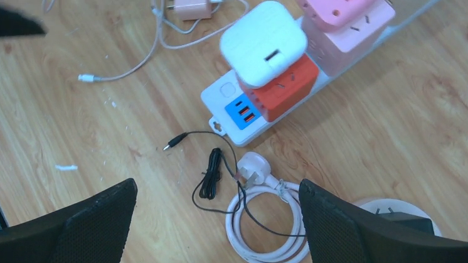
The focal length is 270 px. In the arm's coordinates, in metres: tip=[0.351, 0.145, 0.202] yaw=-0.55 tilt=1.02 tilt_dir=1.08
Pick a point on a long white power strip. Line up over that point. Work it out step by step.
Long white power strip: pixel (223, 91)
Spot straight below the gripper: (235, 188)
Error right in the picture: about -0.013 m
Error up in the picture: about 0.111 m
Picture right, in the arm's axes = (cos(yaw), sin(yaw)) = (cos(-0.55), sin(-0.55)) = (0.853, -0.523)
Picture up, in the arm's axes = (-sin(yaw), cos(yaw)) = (0.523, 0.853)
Move = error right * picture right + error up * picture up = -0.013 * (0.853, -0.523) + 0.111 * (0.523, 0.853) = (0.047, 0.101) m
New position = tip + move = (0.351, 0.145) + (0.047, 0.101) = (0.398, 0.246) m
Length of the move = sqrt(0.047^2 + 0.101^2) = 0.111 m
Lined up already (within 0.02 m)? 0.111 >= 0.02, so no
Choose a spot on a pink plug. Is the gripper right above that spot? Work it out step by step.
Pink plug: pixel (336, 47)
Spot straight below the gripper: (235, 188)
Error right in the picture: about 0.097 m
Error up in the picture: about 0.125 m
Picture right, in the arm's axes = (cos(yaw), sin(yaw)) = (cos(-0.55), sin(-0.55)) = (0.853, -0.523)
Picture up, in the arm's axes = (-sin(yaw), cos(yaw)) = (0.523, 0.853)
Move = error right * picture right + error up * picture up = 0.097 * (0.853, -0.523) + 0.125 * (0.523, 0.853) = (0.148, 0.056) m
New position = tip + move = (0.351, 0.145) + (0.148, 0.056) = (0.499, 0.201) m
Length of the move = sqrt(0.148^2 + 0.056^2) = 0.158 m
Lined up (within 0.02 m)? 0.158 >= 0.02, so no
